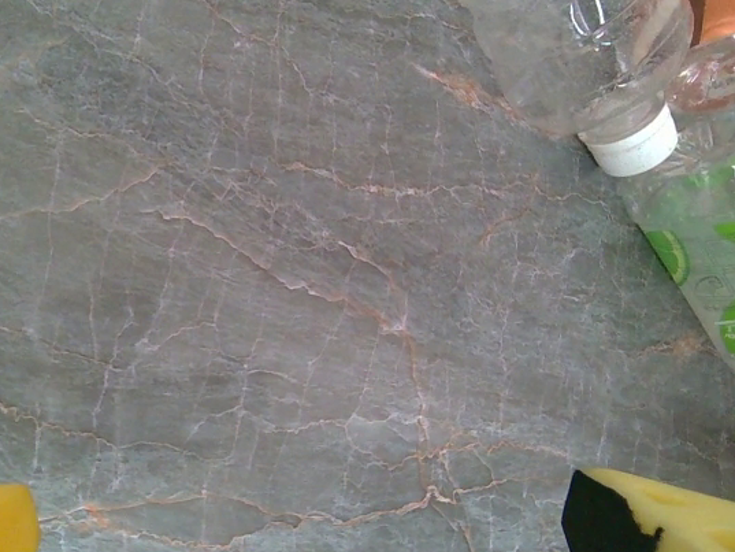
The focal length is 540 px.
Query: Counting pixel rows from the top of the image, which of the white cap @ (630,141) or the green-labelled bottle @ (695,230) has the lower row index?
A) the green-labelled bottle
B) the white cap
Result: B)
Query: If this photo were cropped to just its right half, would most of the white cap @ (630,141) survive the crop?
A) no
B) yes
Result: B)
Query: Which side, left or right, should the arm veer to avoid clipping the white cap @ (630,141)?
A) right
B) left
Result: B)
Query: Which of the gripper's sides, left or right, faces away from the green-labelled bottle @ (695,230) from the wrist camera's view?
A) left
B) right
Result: A)
